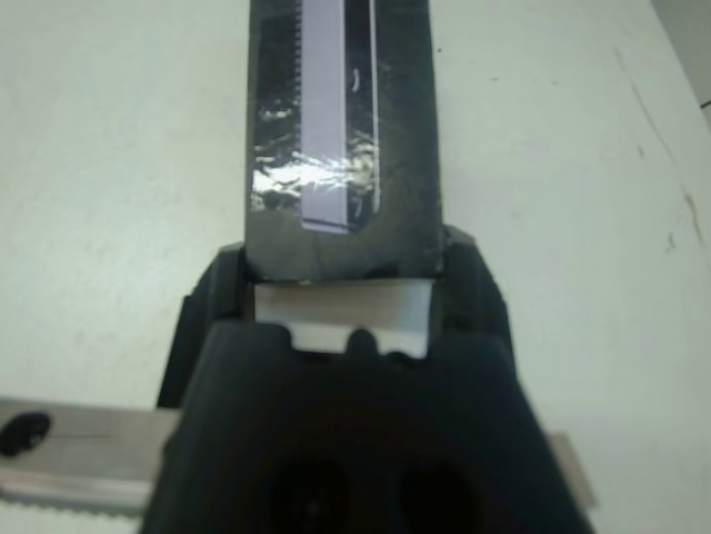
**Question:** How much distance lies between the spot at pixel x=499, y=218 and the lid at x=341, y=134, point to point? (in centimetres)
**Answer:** 8.6 centimetres

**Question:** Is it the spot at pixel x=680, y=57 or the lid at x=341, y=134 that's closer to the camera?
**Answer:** the lid at x=341, y=134

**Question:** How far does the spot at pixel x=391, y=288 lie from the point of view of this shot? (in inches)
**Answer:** 5.1 inches

